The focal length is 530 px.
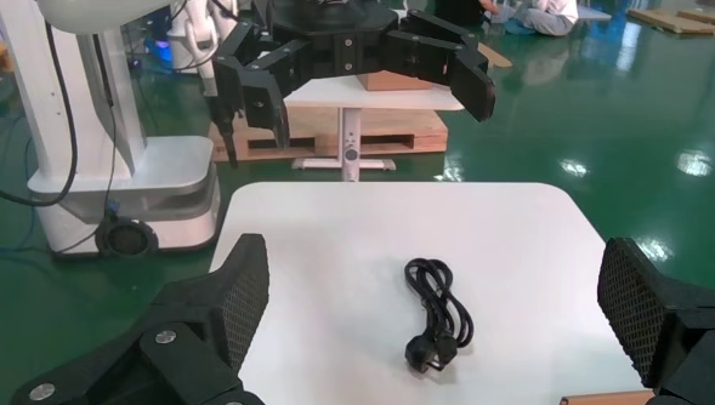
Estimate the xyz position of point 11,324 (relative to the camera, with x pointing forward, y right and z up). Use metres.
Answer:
(1.664, -1.032, -0.368)

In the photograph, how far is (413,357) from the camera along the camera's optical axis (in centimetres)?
56.7

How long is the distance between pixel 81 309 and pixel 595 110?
281.2cm

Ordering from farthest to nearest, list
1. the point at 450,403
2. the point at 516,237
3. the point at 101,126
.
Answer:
the point at 101,126 → the point at 516,237 → the point at 450,403

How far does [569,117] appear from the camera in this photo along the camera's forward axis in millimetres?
3030

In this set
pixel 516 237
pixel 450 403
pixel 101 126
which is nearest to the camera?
pixel 450 403

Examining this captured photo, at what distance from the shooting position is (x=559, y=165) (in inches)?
100.55

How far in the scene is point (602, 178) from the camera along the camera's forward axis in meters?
2.433

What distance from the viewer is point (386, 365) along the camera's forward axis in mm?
577

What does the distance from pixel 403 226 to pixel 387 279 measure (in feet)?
0.404

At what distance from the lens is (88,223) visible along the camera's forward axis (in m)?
1.732

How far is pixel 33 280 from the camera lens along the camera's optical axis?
1834 millimetres

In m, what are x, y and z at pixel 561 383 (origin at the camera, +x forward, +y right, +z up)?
(0.538, 0.217, -0.193)

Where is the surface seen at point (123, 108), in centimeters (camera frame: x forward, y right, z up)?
(165.6, -69.4, 28.0)

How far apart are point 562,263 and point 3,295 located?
1.786 m

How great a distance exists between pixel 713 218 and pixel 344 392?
2.199 metres

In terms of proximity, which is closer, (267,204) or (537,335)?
(537,335)

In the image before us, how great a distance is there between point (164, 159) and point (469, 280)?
1399 mm

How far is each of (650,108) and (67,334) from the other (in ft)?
10.442

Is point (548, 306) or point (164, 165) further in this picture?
point (164, 165)

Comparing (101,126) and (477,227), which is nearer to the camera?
(477,227)

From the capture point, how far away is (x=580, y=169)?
251.5 cm

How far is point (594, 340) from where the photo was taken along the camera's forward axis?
0.584 m
